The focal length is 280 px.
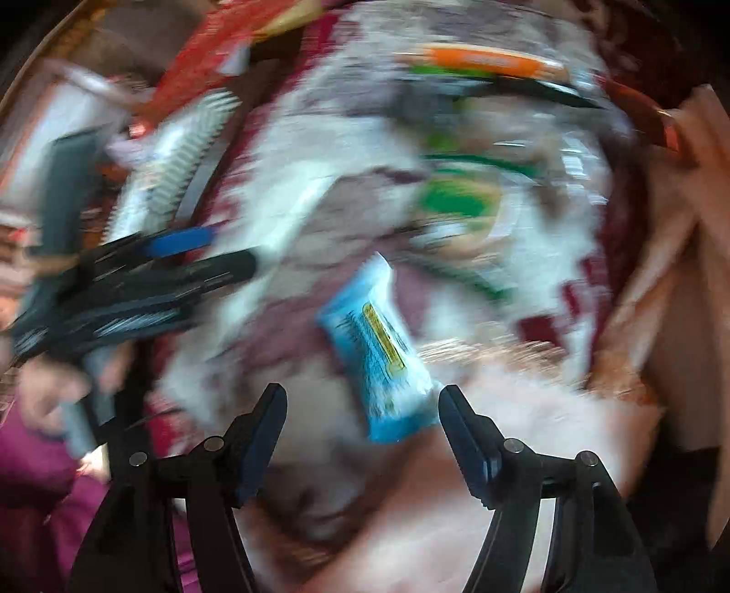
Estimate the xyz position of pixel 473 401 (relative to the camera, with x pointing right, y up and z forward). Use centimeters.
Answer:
(5.6, -4.3, 12.7)

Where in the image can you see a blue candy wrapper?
[379, 351]

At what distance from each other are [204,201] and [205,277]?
0.214 m

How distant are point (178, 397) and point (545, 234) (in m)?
0.336

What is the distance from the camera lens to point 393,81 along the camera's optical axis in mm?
178

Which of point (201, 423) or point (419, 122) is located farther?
point (201, 423)

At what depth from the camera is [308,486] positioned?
6.31 inches

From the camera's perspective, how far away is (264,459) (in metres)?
0.079

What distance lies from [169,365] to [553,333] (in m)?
0.335

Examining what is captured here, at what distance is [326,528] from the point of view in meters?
0.151

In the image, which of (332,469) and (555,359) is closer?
(555,359)

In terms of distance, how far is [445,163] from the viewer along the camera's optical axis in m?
0.140

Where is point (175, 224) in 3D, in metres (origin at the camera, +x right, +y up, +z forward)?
(-0.223, 0.109, 0.271)

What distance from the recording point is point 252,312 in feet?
0.627

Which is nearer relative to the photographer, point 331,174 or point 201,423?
point 331,174

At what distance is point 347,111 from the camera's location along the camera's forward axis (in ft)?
0.597

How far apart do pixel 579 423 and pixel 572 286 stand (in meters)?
0.075

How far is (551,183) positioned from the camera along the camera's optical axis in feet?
0.383
